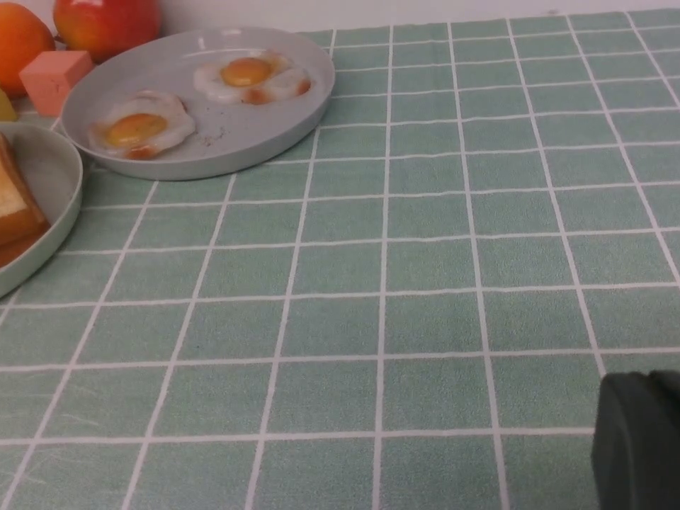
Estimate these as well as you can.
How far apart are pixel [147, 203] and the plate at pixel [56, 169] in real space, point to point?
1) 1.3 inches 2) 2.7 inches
2

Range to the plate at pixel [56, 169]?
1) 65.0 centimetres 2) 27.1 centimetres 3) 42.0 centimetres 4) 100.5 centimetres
3

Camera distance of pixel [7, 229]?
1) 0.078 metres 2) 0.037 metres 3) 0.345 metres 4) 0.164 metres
3

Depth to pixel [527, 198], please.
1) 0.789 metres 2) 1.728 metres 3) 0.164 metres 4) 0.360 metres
4

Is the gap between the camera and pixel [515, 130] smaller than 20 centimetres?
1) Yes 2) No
2

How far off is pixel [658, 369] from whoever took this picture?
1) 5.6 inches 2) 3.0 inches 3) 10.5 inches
3

